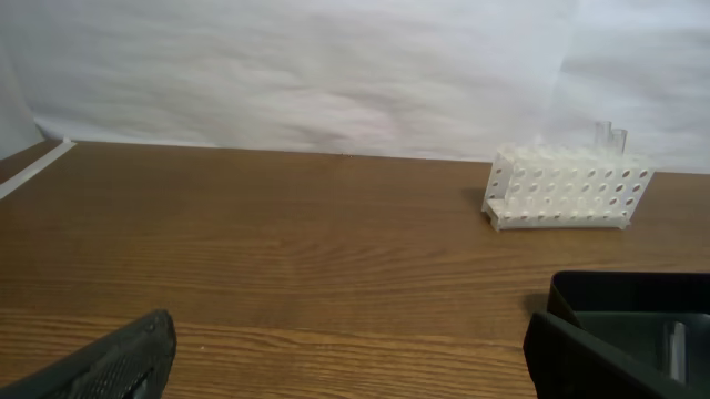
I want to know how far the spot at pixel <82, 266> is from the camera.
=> ~36.9 cm.
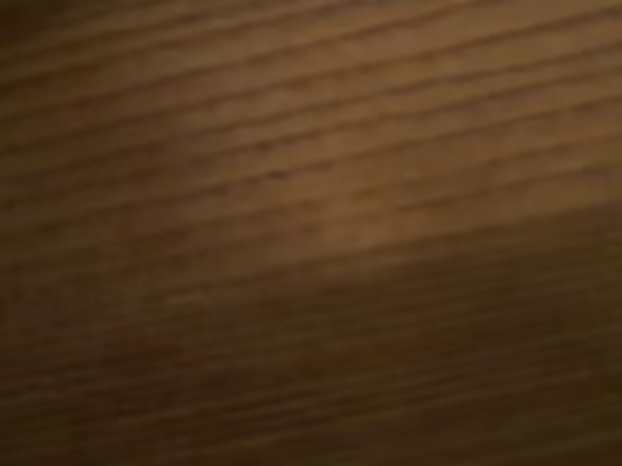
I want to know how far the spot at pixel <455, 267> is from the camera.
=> ~22.6 cm.
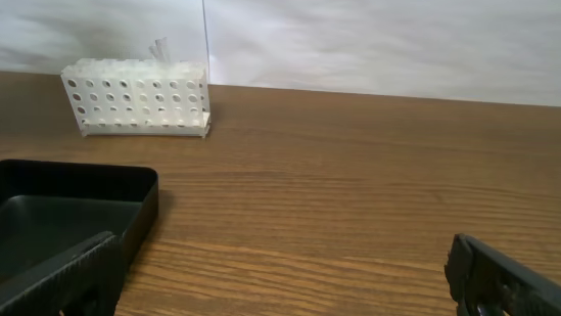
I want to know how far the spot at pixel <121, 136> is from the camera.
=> ~48.1 cm.
